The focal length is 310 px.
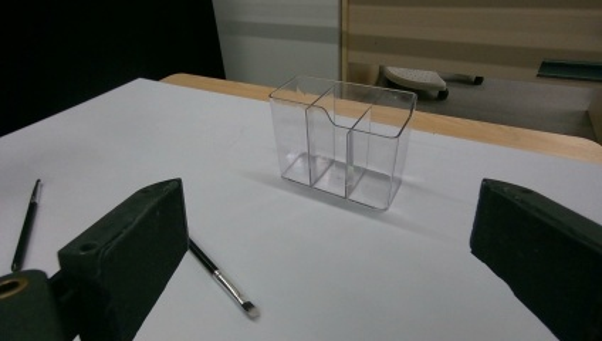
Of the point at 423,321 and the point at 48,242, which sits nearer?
the point at 423,321

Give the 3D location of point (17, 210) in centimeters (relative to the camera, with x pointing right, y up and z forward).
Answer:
(-31.6, -4.6, 34.3)

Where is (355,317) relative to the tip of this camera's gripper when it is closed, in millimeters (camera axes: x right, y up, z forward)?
(31, -100, 110)

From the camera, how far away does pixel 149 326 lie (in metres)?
0.228

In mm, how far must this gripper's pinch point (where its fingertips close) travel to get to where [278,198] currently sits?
223

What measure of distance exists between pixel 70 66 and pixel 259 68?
0.900 metres

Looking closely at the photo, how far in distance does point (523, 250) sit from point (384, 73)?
6.823 ft

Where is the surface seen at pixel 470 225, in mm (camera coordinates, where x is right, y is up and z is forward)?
(157, -51, 283)

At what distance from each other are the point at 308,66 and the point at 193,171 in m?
1.349

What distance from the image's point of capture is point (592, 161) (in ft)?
1.219

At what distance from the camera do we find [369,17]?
136.3 cm

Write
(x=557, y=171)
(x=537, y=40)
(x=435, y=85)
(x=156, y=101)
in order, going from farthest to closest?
(x=435, y=85) → (x=537, y=40) → (x=156, y=101) → (x=557, y=171)

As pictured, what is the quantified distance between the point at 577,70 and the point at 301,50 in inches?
44.41

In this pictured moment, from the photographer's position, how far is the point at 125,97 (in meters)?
0.588

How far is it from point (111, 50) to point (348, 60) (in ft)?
3.410

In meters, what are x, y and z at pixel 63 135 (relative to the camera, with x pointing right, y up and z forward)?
(-0.373, 0.054, 0.482)

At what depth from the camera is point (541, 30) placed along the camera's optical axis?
3.667 ft

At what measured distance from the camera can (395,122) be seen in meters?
0.305

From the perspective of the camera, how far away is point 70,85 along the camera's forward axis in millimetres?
1117

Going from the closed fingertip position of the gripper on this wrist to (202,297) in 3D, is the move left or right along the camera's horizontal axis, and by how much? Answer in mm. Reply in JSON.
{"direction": "left", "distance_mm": 87}

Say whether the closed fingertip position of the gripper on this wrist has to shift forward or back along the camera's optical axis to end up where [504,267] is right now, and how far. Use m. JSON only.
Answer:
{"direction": "back", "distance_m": 0.031}

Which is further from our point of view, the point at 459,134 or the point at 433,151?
the point at 459,134

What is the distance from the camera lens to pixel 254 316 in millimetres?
227

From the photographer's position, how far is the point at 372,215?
30.2cm

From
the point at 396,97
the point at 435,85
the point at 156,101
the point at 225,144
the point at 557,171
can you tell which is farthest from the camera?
the point at 435,85

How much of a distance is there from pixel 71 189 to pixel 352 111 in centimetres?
34.3

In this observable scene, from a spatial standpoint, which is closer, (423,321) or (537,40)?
(423,321)
